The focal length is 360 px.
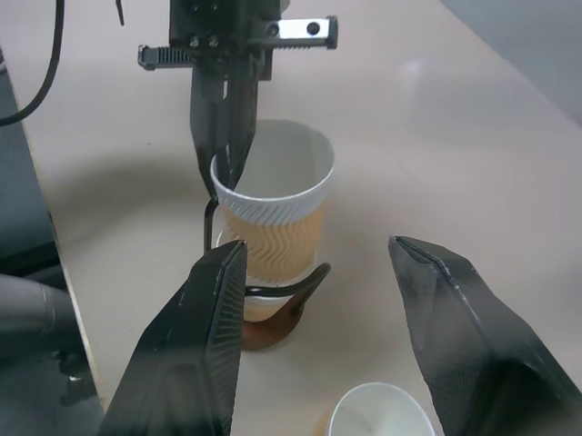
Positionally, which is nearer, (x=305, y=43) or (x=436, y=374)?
(x=436, y=374)

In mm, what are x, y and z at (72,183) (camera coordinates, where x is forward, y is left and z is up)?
(367, 221, 36)

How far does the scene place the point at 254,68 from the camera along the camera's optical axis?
0.590ft

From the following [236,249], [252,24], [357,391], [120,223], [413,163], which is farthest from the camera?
[413,163]

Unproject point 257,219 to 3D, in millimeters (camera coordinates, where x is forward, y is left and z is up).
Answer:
(192, 15, -1)

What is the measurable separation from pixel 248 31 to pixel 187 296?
144 millimetres

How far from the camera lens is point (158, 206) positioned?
0.369 meters

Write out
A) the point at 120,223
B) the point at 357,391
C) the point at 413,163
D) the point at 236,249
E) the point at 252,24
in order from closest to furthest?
the point at 236,249
the point at 252,24
the point at 357,391
the point at 120,223
the point at 413,163

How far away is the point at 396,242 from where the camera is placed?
0.097 metres

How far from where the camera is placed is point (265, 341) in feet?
1.018

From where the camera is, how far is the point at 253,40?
0.171 m

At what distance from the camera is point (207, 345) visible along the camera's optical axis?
0.201 feet

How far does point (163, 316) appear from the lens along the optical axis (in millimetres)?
68

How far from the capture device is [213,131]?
0.187m

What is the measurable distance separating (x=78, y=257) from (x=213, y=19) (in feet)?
0.867

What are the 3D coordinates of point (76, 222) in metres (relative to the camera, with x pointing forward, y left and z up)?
(0.348, 0.205, -0.004)

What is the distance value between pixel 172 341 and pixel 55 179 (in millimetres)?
379

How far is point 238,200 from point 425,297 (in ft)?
0.397

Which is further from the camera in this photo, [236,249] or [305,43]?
[305,43]

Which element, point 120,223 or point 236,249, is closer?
point 236,249

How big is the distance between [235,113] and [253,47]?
0.033 meters

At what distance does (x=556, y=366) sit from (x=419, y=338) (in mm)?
27

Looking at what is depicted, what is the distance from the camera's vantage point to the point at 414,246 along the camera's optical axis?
89mm
